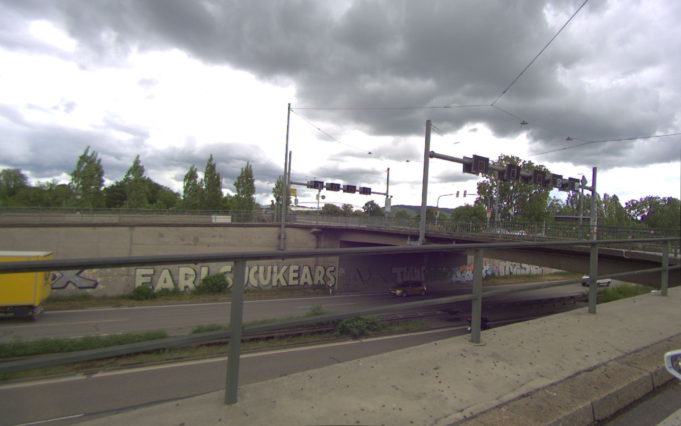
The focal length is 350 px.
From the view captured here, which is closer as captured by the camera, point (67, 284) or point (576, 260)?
point (576, 260)

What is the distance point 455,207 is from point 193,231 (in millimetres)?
57409

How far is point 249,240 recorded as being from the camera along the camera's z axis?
111 ft

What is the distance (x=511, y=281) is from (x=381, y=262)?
2122cm

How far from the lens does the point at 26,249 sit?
2554 centimetres

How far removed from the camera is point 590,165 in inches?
1502

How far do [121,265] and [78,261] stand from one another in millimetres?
6454

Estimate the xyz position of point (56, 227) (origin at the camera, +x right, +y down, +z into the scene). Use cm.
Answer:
(-2166, 83, 2643)

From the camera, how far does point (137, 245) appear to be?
1145 inches

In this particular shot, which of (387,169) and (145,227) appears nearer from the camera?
(145,227)

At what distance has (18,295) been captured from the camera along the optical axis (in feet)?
68.1

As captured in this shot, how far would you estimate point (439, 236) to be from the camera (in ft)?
82.8

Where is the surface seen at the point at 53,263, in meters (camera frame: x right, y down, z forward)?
(-17.84, 2.86, 21.54)

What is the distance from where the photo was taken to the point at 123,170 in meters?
38.9

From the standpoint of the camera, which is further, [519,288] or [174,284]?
[519,288]

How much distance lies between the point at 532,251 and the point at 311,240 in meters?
22.3

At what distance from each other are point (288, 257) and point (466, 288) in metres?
21.4

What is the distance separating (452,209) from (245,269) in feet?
174

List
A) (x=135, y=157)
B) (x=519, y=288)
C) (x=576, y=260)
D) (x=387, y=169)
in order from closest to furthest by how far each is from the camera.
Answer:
(x=576, y=260), (x=135, y=157), (x=519, y=288), (x=387, y=169)

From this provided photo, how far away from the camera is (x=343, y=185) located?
195 feet

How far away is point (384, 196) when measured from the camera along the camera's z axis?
6388 cm

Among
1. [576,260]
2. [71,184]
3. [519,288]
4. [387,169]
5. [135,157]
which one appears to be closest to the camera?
[576,260]

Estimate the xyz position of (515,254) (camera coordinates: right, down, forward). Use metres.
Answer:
(10.26, 2.23, 20.78)
